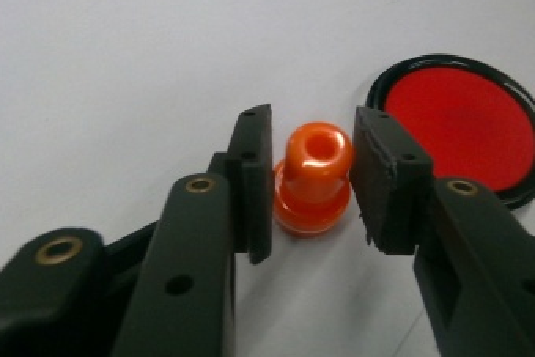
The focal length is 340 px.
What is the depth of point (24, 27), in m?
0.15
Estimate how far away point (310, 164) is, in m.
0.09
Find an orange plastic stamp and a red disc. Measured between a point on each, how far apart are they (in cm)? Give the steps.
Orange plastic stamp: at (310, 202), depth: about 9.8 cm
Red disc: at (466, 120), depth: about 12.5 cm
Difference in the image plane: about 6.5 cm
Depth difference = 12.5 - 9.8 = 2.7 cm
Straight-line distance = sqrt(difference in the image plane^2 + depth difference^2) = sqrt(6.5^2 + 2.7^2) = 7.0 cm
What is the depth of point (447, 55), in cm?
13.8
